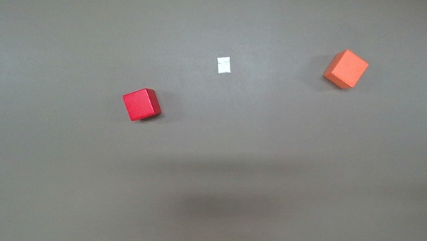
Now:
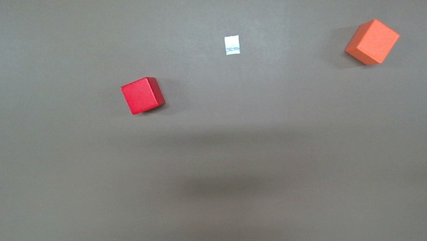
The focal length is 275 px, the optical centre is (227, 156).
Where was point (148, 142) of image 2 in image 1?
[144, 147]
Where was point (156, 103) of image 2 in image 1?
[153, 112]
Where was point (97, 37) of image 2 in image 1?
[105, 51]
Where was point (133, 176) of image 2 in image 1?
[127, 178]
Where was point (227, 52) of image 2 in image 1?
[219, 71]
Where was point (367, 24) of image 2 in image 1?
[341, 53]
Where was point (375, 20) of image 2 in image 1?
[347, 51]
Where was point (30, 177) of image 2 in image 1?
[31, 174]
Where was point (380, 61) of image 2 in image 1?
[352, 85]
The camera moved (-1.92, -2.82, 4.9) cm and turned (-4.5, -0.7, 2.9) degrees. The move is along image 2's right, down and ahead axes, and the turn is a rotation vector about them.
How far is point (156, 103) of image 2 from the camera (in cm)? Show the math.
Same point in image 1: (153, 112)
Lens distortion: small
With the camera's turn undone = (153, 112) rotated by (4.5, 0.7, -2.9) degrees = (153, 94)
Parallax in y = 94 - 103 = -9 px, too small to triangulate
Estimated depth ~ 45.6 cm
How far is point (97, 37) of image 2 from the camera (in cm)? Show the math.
Same point in image 1: (105, 51)
Lens distortion: small
With the camera's turn undone = (105, 51) rotated by (4.5, 0.7, -2.9) degrees = (99, 33)
Parallax in y = 33 - 37 = -4 px, too small to triangulate
Estimated depth ~ 47.4 cm
